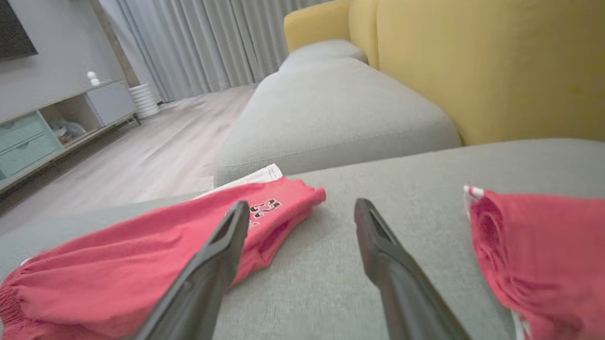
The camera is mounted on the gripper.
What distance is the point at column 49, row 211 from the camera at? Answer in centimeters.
Approx. 138.6 cm.
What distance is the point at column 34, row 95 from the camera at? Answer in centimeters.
Approx. 203.3 cm.
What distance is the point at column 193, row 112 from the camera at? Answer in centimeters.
Approx. 280.5 cm.
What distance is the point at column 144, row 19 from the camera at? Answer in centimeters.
Approx. 324.5 cm.
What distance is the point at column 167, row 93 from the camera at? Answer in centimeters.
Approx. 365.7 cm.
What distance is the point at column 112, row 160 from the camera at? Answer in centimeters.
Approx. 192.7 cm.
